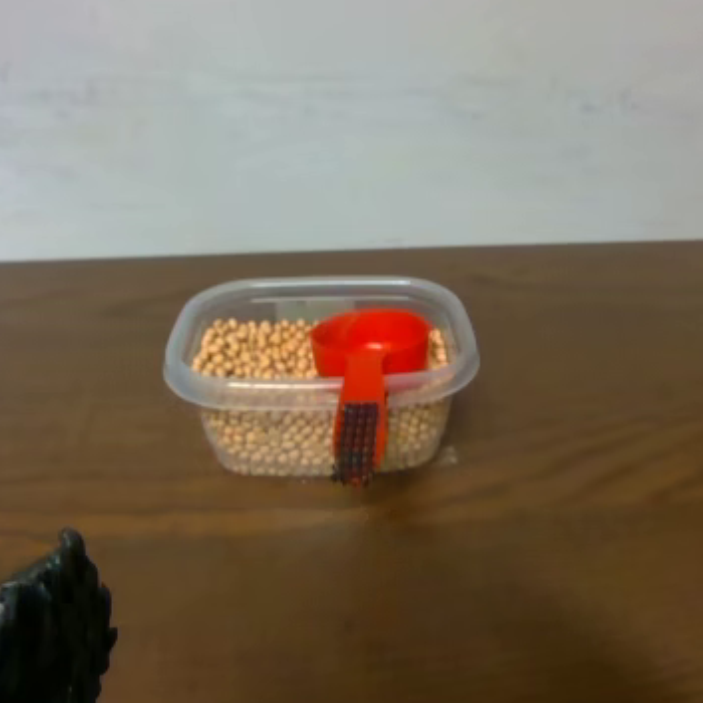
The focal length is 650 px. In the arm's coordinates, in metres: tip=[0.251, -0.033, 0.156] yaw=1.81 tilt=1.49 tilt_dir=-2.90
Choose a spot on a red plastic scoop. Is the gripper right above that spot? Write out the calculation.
Red plastic scoop: at (365, 329)
Going straight down, the gripper lands: below the image
Error right in the image ≈ -0.020 m
Error up in the image ≈ 0.264 m
Image right, in the arm's axes = (cos(yaw), sin(yaw)) = (cos(1.81), sin(1.81)) = (-0.237, 0.972)
Image up, in the arm's axes = (-sin(yaw), cos(yaw)) = (-0.972, -0.237)
Move = error right × image right + error up × image up = -0.020 × (-0.237, 0.972) + 0.264 × (-0.972, -0.237) = (-0.252, -0.082) m
Target = tip + move = (0.251, -0.033) + (-0.252, -0.082) = (-0.001, -0.115) m
Distance to move = √((-0.252)² + (-0.082)²) = 0.265 m
Lined up (within 0.02 m)? 0.265 ≥ 0.02, so no
